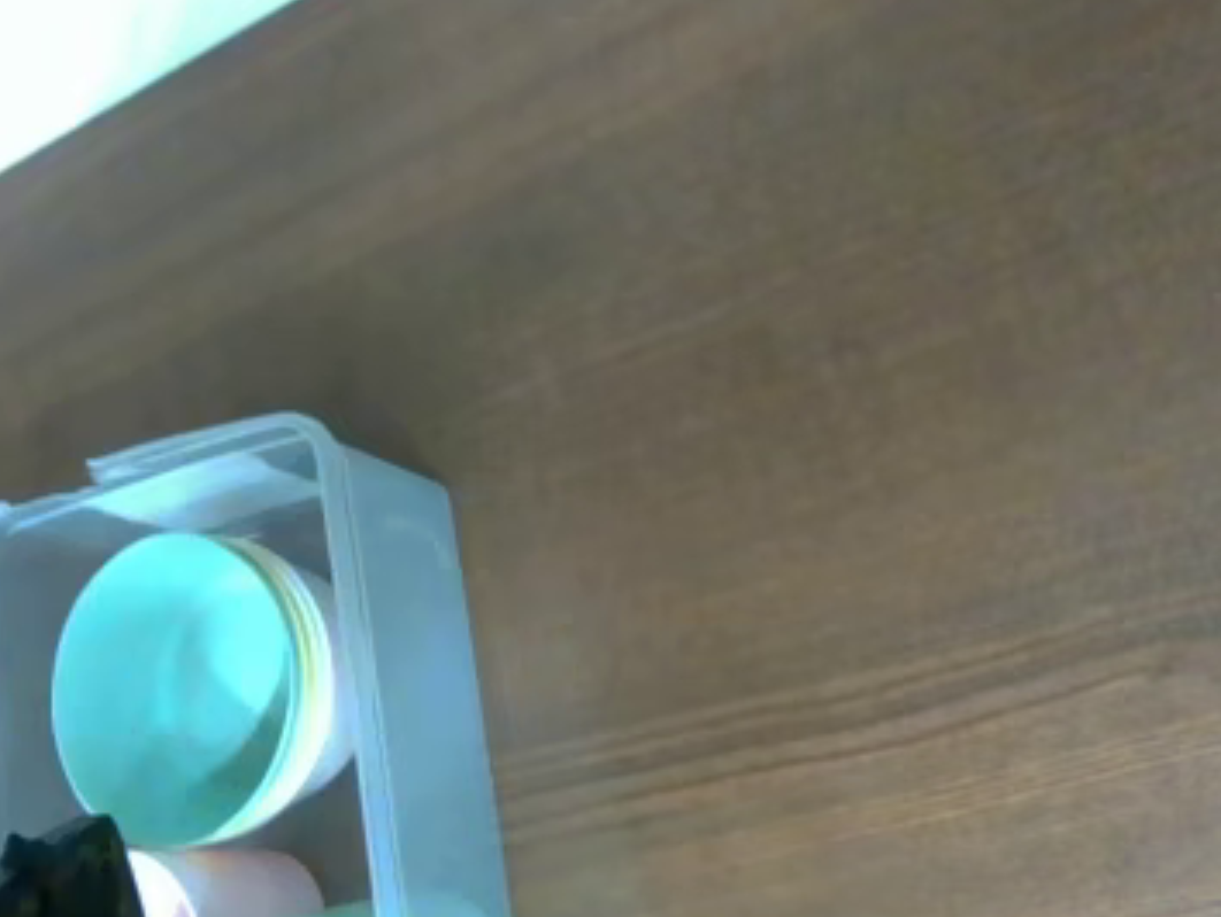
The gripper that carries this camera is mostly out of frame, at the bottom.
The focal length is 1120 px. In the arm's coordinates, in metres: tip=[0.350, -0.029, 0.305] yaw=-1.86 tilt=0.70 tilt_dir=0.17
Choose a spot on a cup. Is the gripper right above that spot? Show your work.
Cup: pixel (205, 729)
Going straight down, the gripper lands at: (994, 728)
Error right in the image: about -0.321 m
Error up in the image: about -0.007 m
Image right, in the arm's axes = (cos(yaw), sin(yaw)) = (cos(-1.86), sin(-1.86)) = (-0.285, -0.958)
Image up, in the arm's axes = (-sin(yaw), cos(yaw)) = (0.958, -0.285)
Move = error right * image right + error up * image up = -0.321 * (-0.285, -0.958) + (-0.007) * (0.958, -0.285) = (0.085, 0.310) m
New position = tip + move = (0.350, -0.029) + (0.085, 0.310) = (0.435, 0.281) m
Distance to move = sqrt(0.085^2 + 0.310^2) = 0.321 m
Lined up (within 0.02 m)? 0.321 >= 0.02, so no
